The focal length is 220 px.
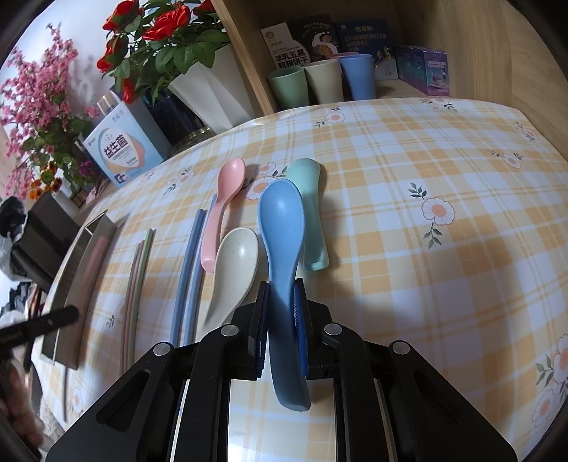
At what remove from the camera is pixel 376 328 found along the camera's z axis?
0.367 ft

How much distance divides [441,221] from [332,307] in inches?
4.28

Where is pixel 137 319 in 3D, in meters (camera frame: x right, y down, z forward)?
(-0.143, 0.084, 0.175)

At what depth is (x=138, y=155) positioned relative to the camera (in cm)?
53.0

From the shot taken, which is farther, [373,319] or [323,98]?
[323,98]

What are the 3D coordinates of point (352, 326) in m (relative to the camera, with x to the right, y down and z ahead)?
(0.043, 0.054, 0.119)

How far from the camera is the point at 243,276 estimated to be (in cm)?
15.4

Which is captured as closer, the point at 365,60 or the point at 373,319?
the point at 373,319

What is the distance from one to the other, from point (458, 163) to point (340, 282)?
185mm

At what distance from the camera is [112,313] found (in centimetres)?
19.3

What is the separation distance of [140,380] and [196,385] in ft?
0.073

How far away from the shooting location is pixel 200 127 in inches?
25.22

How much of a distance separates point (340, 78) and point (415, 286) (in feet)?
1.333

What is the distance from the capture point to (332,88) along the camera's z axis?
0.349 m

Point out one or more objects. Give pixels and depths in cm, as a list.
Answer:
- blue plastic spoon (282,227): 14.3 cm

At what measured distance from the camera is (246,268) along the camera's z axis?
0.511ft

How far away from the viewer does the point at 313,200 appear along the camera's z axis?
0.182 meters
